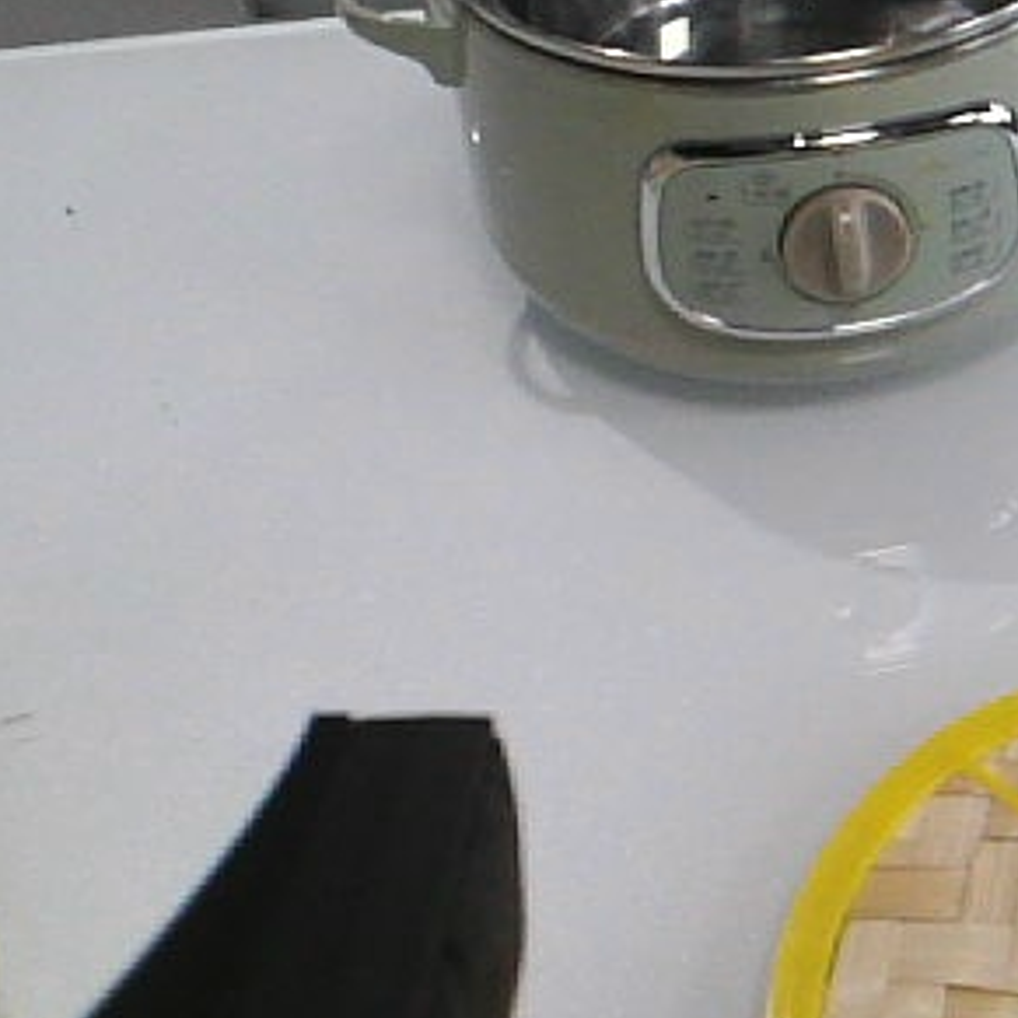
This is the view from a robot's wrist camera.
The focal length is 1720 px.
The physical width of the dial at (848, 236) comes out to 4cm.
